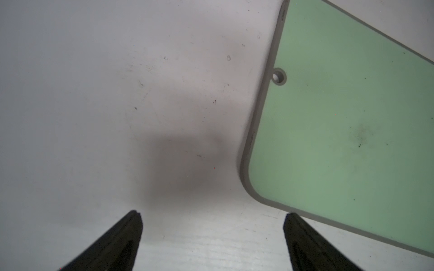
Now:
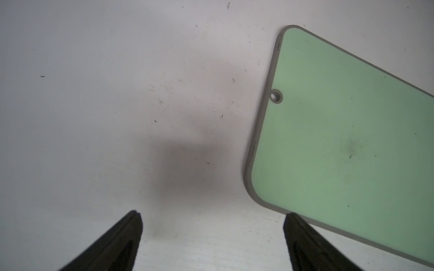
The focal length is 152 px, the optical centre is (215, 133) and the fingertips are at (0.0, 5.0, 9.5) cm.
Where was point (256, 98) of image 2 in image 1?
[255, 79]
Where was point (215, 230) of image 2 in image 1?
[208, 229]
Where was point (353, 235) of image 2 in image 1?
[357, 229]
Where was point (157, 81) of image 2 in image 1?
[136, 59]
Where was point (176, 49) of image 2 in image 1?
[159, 18]
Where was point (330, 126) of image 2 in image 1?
[338, 111]
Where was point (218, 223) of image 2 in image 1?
[211, 222]
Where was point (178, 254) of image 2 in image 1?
[166, 257]
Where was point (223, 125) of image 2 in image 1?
[217, 112]
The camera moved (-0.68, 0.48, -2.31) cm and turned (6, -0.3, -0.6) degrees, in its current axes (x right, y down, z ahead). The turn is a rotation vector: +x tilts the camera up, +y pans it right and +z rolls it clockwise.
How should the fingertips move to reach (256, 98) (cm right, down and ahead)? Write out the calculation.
Same point in image 1: (255, 79)
Lens distortion: small
Corrected for the turn = (255, 79) rotated by (-6, 0.3, 0.6) degrees = (255, 97)
Shift in x = 255 - 256 = -1 px, too small to triangulate
Depth: about 18.9 cm
Right of the camera: about 5.0 cm
Down from the camera: about -4.0 cm
Offset = (right, down, depth) - fingertips = (5.0, -4.0, 18.9) - (0.0, 5.0, 9.5) = (5.0, -9.0, 9.4) cm
Between the fingers? no
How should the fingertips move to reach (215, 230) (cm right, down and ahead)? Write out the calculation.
Same point in image 1: (208, 229)
Lens distortion: small
Corrected for the turn = (208, 229) rotated by (-6, 0.3, 0.6) degrees = (207, 253)
Shift in y = 253 - 230 = 23 px
Pixels from centre = 253 - 133 = 120 px
Depth = (focal length * move down - pixels from centre * move ahead) / shift = (152 * 0.48 - 120 * (-2.31)) / 23 = (72.96 - (-277.2)) / 23 = 350.16 / 23 = 15.2 cm
Right of the camera: about 0.0 cm
Down from the camera: about 9.1 cm
Offset = (right, down, depth) - fingertips = (0.0, 9.1, 15.2) - (0.0, 5.0, 9.5) = (0.0, 4.1, 5.7) cm
Between the fingers? no
